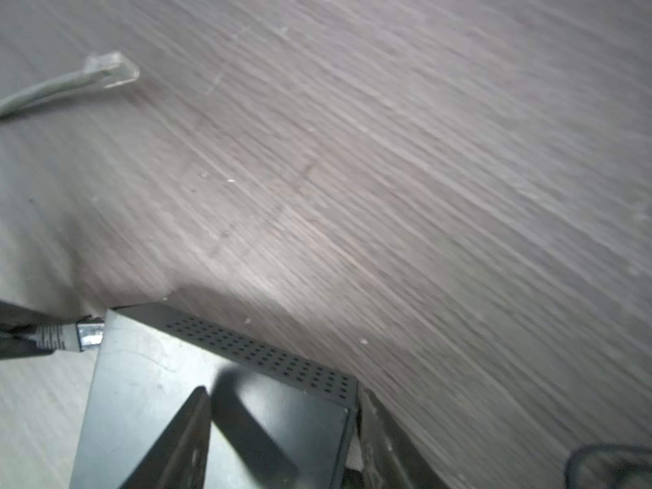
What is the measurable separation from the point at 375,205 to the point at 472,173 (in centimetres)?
3.6

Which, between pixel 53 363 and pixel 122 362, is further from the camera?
pixel 53 363

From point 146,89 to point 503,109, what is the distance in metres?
0.161

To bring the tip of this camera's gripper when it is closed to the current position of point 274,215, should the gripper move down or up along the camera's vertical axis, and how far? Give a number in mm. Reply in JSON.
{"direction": "up", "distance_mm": 63}

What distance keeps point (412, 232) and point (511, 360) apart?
5.3 centimetres

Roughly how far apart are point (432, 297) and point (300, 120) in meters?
0.087

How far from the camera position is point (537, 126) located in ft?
0.356

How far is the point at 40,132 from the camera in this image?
0.459 ft

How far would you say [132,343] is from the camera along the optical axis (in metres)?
0.098

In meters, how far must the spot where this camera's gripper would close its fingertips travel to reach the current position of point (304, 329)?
0.029

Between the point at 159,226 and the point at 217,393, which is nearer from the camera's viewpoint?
the point at 217,393

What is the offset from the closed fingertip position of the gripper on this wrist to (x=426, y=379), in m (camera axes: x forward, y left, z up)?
(0.016, -0.051, 0.003)

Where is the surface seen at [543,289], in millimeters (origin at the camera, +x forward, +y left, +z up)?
(106, -74, -15)

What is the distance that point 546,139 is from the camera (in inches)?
4.26

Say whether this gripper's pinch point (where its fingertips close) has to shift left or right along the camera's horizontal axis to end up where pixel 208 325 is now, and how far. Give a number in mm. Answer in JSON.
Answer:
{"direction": "left", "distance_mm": 38}

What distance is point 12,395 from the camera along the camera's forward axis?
0.135 meters

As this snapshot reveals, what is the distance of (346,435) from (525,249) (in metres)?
0.086

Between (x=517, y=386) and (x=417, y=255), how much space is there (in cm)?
5.3

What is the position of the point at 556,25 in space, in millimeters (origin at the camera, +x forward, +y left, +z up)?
(110, -80, 73)

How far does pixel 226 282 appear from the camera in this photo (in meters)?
0.121

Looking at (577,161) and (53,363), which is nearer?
(577,161)

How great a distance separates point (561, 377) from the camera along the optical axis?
104 mm

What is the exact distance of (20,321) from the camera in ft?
0.352

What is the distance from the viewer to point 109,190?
0.132 m

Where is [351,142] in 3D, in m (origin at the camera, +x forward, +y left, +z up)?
(0.117, -0.010, 0.039)
